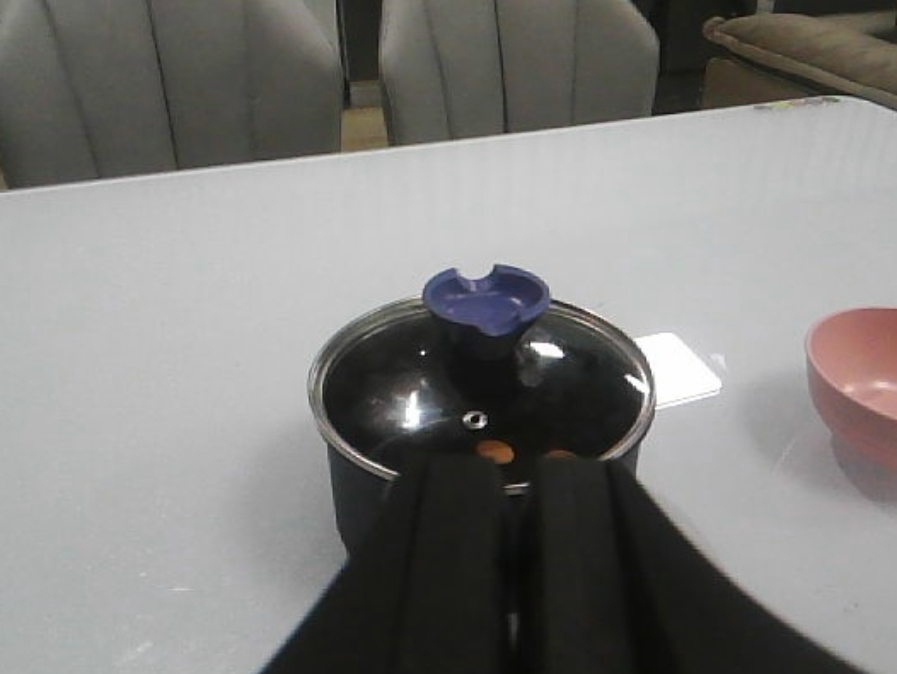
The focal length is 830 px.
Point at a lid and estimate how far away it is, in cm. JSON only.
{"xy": [398, 386], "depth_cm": 40.9}
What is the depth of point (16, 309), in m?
0.618
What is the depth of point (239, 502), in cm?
46.1
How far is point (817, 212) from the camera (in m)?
0.821
